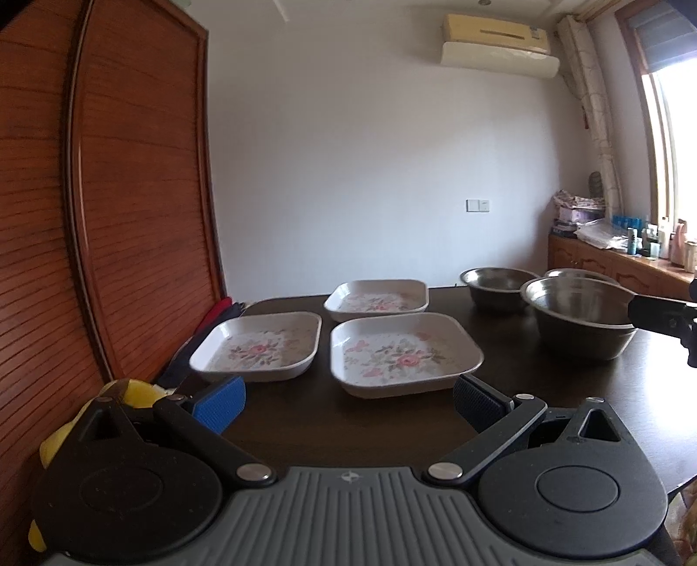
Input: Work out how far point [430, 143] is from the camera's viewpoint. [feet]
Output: 6.1
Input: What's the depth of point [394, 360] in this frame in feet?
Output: 1.1
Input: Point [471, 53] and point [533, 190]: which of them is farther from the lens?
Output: point [533, 190]
